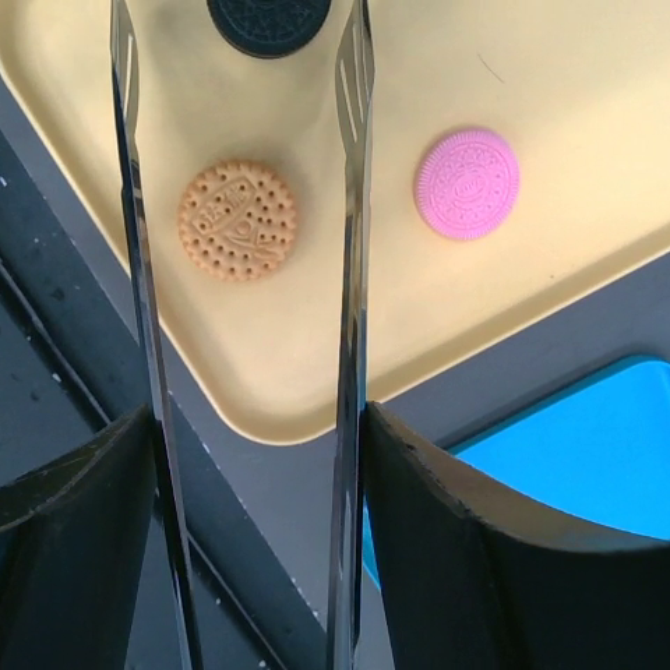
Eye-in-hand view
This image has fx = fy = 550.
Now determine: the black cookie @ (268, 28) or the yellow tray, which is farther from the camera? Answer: I think the yellow tray.
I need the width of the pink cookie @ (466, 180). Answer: 45 mm, roughly.
